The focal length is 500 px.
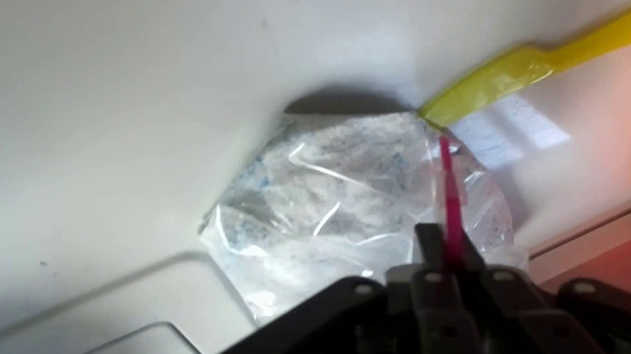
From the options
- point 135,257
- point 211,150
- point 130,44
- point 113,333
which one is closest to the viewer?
point 130,44

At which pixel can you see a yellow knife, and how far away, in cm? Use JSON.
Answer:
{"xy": [505, 81], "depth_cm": 23.6}

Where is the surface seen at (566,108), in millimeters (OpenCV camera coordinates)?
(137, -37, 265)

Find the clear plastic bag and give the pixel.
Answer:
[322,195]

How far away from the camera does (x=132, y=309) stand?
9.95 inches

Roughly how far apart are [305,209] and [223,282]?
0.270ft

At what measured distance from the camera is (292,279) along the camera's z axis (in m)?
0.21

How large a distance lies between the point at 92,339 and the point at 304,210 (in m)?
0.14

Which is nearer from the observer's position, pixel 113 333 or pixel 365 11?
pixel 365 11

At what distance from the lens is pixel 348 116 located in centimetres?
21.1

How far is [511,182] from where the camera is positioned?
0.950 feet

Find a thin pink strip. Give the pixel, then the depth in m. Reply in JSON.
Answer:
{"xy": [452, 222], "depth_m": 0.149}

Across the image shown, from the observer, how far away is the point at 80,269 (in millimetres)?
226

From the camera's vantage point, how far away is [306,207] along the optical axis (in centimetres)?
20.7

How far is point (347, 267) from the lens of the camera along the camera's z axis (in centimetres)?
21.2

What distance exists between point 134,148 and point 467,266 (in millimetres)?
133

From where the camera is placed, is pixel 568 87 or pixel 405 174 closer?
pixel 405 174

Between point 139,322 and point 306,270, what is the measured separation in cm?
10.6

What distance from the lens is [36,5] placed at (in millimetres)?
157

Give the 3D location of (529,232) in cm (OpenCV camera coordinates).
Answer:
(14.8, 3.9, 33.3)
